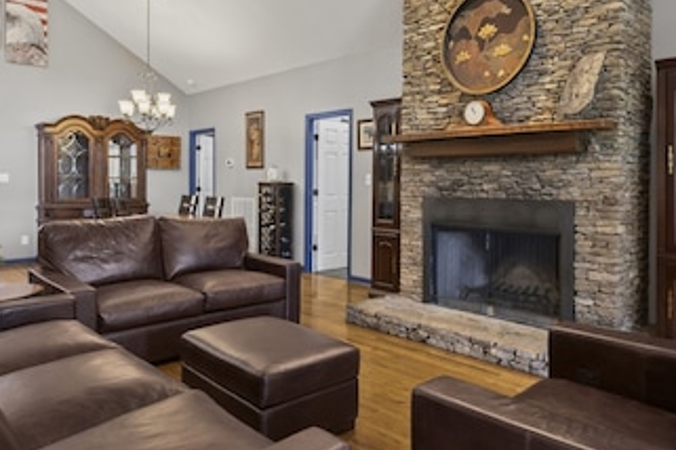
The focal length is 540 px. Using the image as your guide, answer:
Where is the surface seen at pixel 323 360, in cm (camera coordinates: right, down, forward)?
(-5, 60, 251)

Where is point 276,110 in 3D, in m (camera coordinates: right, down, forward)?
(-0.80, -1.60, 7.43)

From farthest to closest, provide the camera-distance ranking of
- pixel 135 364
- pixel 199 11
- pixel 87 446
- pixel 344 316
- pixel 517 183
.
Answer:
pixel 199 11 → pixel 344 316 → pixel 517 183 → pixel 135 364 → pixel 87 446

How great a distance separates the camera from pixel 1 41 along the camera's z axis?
7500 mm

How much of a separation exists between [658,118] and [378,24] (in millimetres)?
3009

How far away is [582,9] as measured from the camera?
3690mm

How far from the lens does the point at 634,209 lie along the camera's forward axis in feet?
12.4

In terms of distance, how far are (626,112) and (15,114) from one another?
764cm

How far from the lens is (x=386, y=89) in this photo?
5.91m

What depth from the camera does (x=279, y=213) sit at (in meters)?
7.21

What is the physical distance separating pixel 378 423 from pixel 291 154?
4918 millimetres

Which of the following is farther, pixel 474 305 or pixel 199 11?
pixel 199 11

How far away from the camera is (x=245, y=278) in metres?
4.09

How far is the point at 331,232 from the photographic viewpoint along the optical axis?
23.8 ft

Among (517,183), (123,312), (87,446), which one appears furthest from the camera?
(517,183)

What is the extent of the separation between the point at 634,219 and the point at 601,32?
53.5 inches

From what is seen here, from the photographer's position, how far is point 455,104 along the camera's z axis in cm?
454

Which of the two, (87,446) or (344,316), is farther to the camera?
(344,316)

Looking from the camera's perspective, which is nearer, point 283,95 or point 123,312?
point 123,312

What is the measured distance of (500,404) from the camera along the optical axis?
59.8 inches

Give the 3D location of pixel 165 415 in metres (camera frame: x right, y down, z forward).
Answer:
(-0.53, 0.59, 1.78)

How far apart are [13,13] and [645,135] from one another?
8011 mm

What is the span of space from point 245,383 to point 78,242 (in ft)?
6.89
